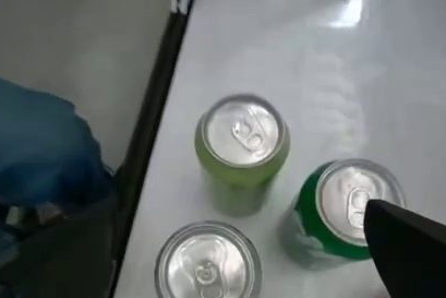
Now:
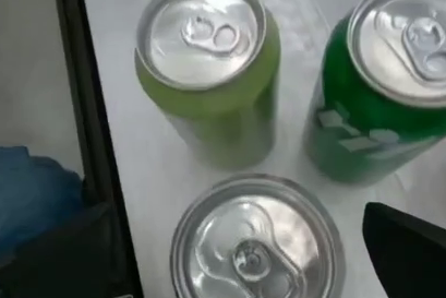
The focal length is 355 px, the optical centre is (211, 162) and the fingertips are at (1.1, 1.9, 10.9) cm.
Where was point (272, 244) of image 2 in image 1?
[221, 269]
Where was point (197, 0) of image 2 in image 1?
[250, 110]
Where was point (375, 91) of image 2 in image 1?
[319, 216]
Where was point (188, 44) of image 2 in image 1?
[232, 134]
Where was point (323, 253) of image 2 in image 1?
[245, 287]
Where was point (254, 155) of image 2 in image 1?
[243, 212]
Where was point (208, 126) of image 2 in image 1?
[222, 185]
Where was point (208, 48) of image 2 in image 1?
[242, 143]
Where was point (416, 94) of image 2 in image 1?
[339, 229]
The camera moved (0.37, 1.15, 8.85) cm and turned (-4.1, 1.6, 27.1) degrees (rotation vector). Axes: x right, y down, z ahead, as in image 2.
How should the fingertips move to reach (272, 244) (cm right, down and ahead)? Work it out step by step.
Same point in image 1: (221, 269)
Lens distortion: small
Corrected for the turn = (221, 269) rotated by (4.1, -1.6, -27.1) degrees = (252, 229)
Parallax in x = 252 - 272 = -20 px
Pixels from centre = 252 - 211 = 41 px
Depth = (focal length * move right - pixels from centre * move ahead) / parallax = (355 * 0.37 - 41 * 8.85) / (-20) = (131.35 - 362.85) / (-20) = -231.5 / (-20) = 11.6 cm
Right of the camera = (x - centre x) * depth / focal length = (272 - 211) * 11.6 / 355 = 2.0 cm
Down from the camera = (y - centre y) * depth / focal length = (244 - 162) * 11.6 / 355 = 2.7 cm
Offset = (right, down, depth) - fingertips = (2.0, 2.7, 11.6) - (1.1, 1.9, 10.9) = (0.9, 0.8, 0.7) cm
Is that point where the fingertips would close? maybe
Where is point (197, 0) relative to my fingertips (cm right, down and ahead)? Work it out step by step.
Same point in image 1: (250, 110)
Lens distortion: small
Corrected for the turn = (250, 110) rotated by (4.1, -1.6, -27.1) degrees = (207, 75)
Parallax in y = 75 - 0 = 75 px
Pixels from centre = 75 - 162 = -87 px
Depth = (focal length * move down - pixels from centre * move ahead) / parallax = (355 * 1.15 - (-87) * 8.85) / 75 = (408.25 - (-769.95)) / 75 = 1178.2 / 75 = 15.7 cm
Right of the camera = (x - centre x) * depth / focal length = (197 - 211) * 15.7 / 355 = -0.6 cm
Down from the camera = (y - centre y) * depth / focal length = (0 - 162) * 15.7 / 355 = -7.2 cm
Offset = (right, down, depth) - fingertips = (-0.6, -7.2, 15.7) - (1.1, 1.9, 10.9) = (-1.7, -9.1, 4.8) cm
Is that point where the fingertips would close? no
